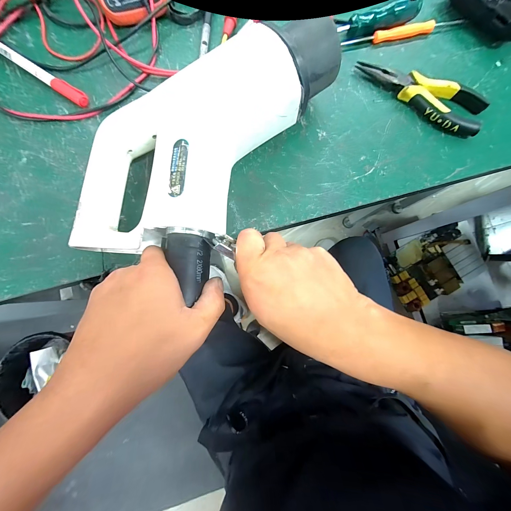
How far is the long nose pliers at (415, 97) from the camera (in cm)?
26.3
